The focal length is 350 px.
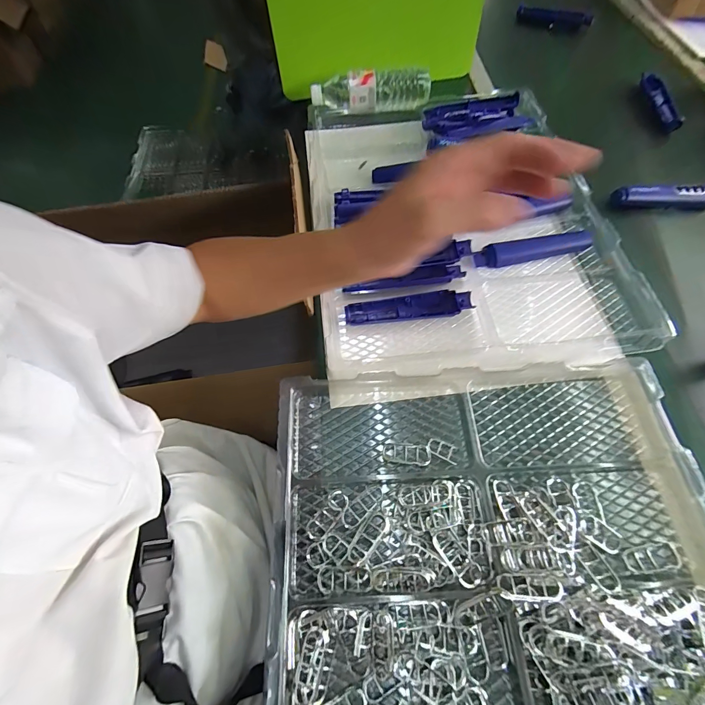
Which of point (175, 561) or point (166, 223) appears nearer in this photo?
point (175, 561)

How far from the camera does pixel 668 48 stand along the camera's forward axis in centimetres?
78.4

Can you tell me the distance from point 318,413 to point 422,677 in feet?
0.841

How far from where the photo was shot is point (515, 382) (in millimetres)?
421

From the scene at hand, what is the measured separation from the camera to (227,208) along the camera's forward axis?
1.900 feet

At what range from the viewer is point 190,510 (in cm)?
35.1

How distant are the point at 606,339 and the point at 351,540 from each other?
38.9 centimetres

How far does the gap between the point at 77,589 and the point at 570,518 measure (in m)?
0.425

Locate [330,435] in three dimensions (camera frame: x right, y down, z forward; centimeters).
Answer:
(-2.6, 9.6, 40.0)

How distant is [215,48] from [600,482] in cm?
201.1

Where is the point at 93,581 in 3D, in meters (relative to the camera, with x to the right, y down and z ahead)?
(-0.194, 0.171, 0.259)

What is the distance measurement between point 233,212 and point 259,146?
64.1cm

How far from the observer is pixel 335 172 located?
607mm

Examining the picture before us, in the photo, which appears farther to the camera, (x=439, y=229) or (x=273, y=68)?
(x=273, y=68)

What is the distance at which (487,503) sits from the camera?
35.6cm

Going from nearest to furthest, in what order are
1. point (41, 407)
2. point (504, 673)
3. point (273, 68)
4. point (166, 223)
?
point (41, 407) → point (504, 673) → point (166, 223) → point (273, 68)

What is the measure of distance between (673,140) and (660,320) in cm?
60.2

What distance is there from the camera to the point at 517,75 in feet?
3.154

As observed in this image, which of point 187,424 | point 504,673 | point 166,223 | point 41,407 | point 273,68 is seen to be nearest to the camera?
point 41,407

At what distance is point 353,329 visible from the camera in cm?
46.1

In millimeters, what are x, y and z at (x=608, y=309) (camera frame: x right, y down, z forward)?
(344, -58, 466)

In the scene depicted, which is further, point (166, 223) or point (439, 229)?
point (166, 223)

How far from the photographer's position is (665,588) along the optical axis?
12.41 inches
